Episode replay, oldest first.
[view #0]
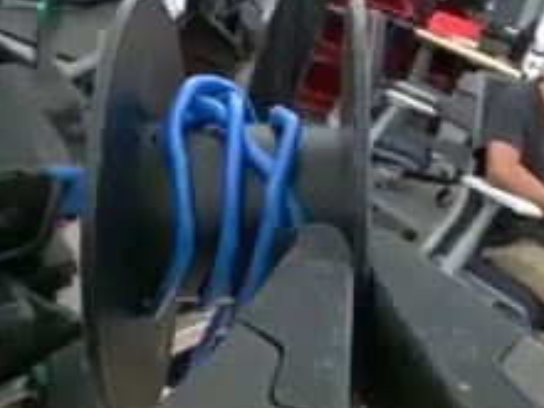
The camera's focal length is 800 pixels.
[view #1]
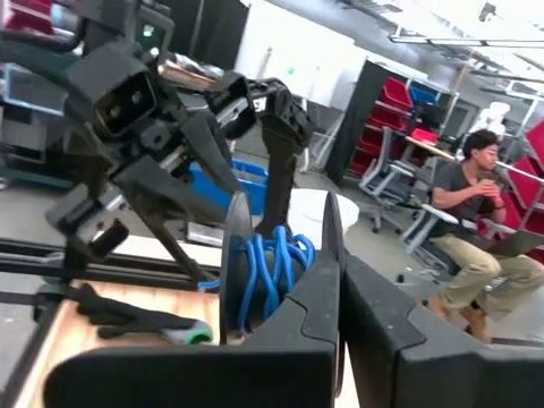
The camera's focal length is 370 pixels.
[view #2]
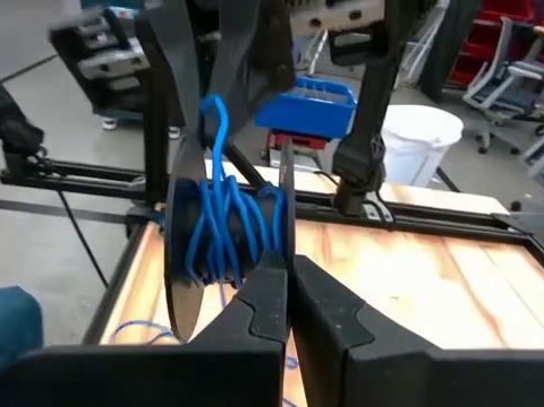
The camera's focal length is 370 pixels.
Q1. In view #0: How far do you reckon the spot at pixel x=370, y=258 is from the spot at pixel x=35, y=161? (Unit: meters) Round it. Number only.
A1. 0.13

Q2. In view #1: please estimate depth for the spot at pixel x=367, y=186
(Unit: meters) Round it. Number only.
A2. 3.82

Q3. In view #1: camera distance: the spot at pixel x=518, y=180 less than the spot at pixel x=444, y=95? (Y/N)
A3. Y

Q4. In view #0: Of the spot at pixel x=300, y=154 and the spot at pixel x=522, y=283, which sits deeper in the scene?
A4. spot at pixel x=522, y=283

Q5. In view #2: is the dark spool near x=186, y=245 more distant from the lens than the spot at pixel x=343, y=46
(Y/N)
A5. N

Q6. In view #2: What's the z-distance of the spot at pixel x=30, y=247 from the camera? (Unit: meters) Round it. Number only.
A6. 1.51

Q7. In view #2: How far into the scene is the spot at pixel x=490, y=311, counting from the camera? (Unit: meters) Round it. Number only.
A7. 0.58

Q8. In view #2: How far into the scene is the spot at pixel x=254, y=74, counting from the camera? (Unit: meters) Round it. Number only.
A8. 0.19

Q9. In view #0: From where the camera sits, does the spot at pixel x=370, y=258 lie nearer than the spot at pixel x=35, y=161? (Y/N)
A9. Y

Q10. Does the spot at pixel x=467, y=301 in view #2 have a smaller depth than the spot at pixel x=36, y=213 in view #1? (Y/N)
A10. Y

